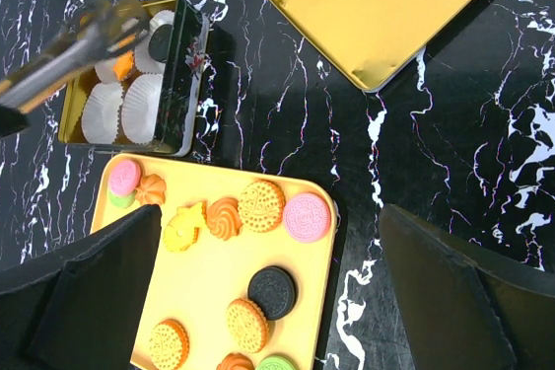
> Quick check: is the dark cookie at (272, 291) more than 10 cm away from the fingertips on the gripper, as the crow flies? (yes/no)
yes
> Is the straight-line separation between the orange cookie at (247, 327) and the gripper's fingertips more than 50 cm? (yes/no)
no
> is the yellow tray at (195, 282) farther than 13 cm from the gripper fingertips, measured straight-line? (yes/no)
yes
